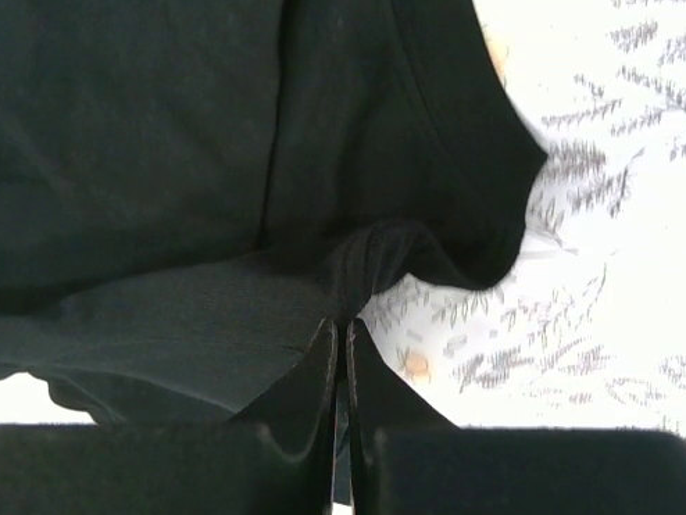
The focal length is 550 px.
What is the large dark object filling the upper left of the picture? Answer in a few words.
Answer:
A dark piece of fabric
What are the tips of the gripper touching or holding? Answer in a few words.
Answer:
Dark cloth
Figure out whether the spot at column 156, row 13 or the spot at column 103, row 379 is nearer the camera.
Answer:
the spot at column 156, row 13
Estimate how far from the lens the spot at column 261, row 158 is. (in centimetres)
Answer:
22.4cm
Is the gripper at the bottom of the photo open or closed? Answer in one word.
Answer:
Closed
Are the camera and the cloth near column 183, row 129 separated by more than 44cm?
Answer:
no
